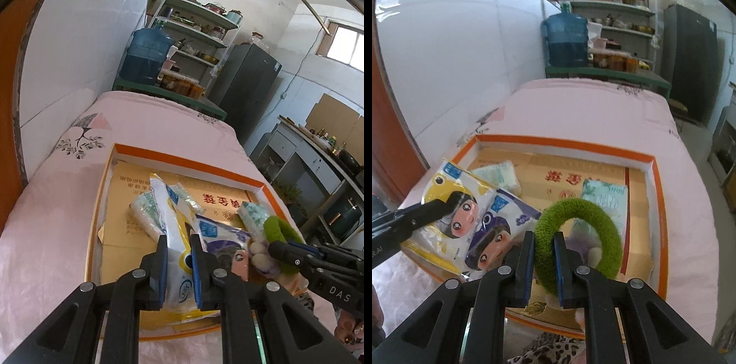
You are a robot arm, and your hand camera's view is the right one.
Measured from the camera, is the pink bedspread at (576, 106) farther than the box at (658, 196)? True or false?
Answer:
True
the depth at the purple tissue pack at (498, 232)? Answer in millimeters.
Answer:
That's 146 mm.
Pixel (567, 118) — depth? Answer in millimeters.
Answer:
The camera is 373 mm from pixel (567, 118).
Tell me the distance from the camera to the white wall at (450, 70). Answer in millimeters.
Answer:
About 292 mm.
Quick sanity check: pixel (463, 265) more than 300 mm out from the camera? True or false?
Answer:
False
